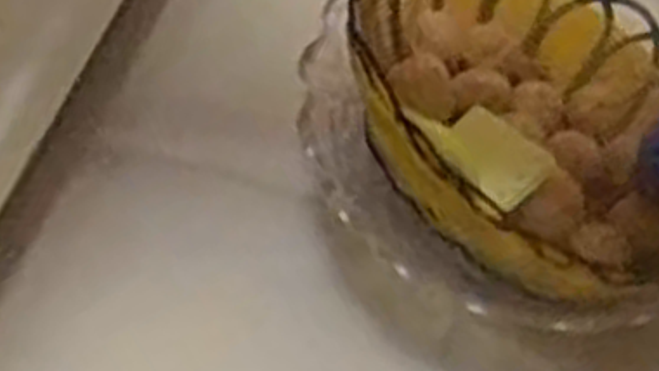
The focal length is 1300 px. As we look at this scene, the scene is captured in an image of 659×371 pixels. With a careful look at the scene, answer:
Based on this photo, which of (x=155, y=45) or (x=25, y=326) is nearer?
(x=25, y=326)

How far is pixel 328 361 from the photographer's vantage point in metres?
0.628

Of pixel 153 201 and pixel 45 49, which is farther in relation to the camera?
pixel 153 201

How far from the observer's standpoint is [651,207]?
0.626 meters

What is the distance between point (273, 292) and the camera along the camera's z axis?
0.642 meters

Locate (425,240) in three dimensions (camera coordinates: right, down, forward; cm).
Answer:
(4.3, 2.5, 58.5)

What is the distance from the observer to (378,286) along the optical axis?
0.646 m

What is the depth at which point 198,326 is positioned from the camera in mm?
633

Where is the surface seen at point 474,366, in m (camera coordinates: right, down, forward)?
(0.071, 0.088, 0.629)

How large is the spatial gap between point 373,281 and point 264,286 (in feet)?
0.178

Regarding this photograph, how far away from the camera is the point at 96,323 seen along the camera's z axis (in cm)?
63.3

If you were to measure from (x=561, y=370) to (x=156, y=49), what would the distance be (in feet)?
0.939

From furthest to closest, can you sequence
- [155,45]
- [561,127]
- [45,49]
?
[155,45], [561,127], [45,49]

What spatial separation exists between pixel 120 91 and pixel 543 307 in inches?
10.79

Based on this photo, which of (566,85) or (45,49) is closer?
(45,49)

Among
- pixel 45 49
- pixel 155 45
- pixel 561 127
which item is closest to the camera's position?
pixel 45 49

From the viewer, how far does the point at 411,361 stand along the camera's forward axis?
2.066 feet

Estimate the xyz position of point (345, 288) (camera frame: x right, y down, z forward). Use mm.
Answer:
(8, 51, 644)

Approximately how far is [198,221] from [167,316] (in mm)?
55

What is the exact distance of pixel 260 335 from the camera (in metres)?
0.633

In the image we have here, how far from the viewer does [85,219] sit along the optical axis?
2.193ft

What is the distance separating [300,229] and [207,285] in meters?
0.055

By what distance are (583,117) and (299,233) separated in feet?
0.514
